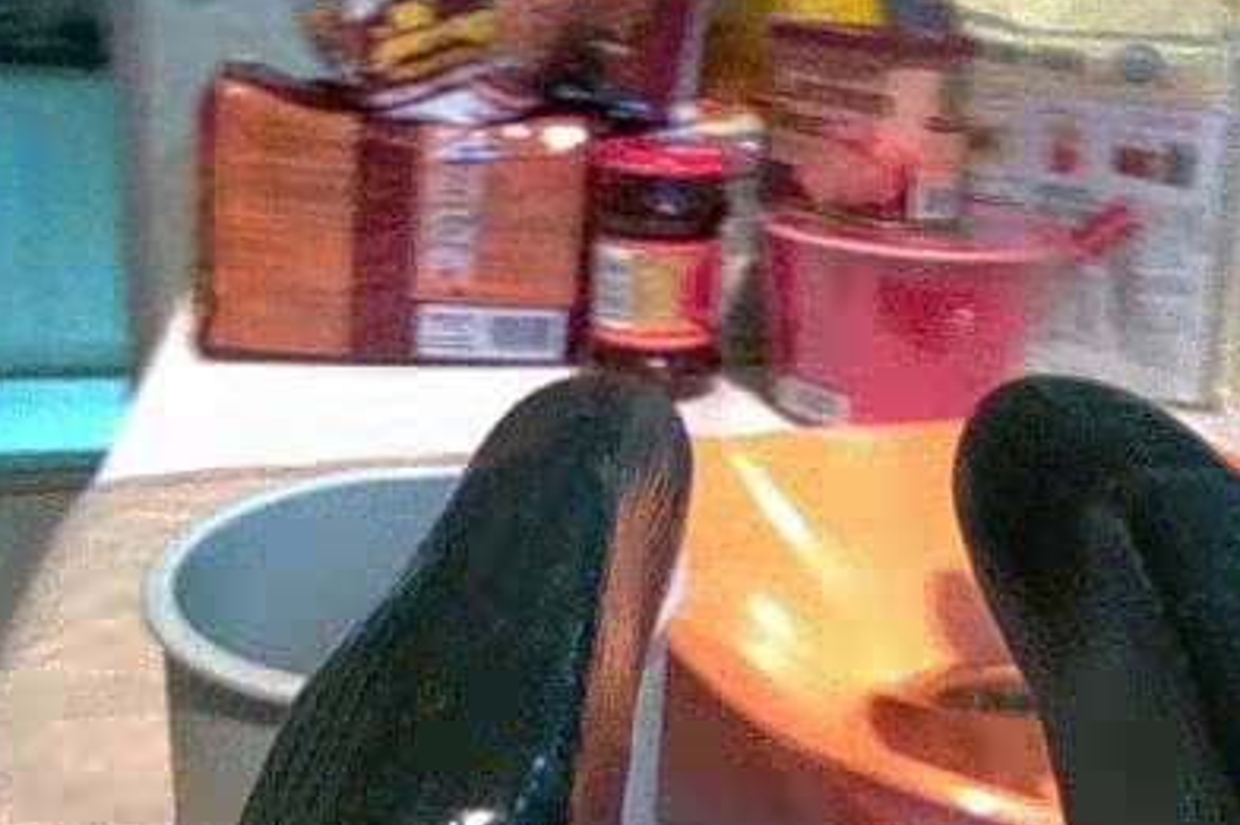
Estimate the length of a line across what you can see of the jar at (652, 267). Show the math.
Physical size ≈ 5.4 cm
Edge pixels: (590, 262), (719, 273)
Size in the image = sqrt((719 - 590)^2 + (273 - 262)^2) = 129 px
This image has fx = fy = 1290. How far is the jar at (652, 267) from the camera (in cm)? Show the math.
Depth = focal length * physical size / size in the image = 1290 * 5.4 / 129 = 54.0 cm
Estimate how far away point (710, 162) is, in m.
0.532
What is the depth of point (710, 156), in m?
0.533
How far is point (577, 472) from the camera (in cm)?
7.8
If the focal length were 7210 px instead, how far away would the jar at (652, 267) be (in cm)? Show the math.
Depth = focal length * physical size / size in the image = 7210 * 5.4 / 129 = 301.8 cm
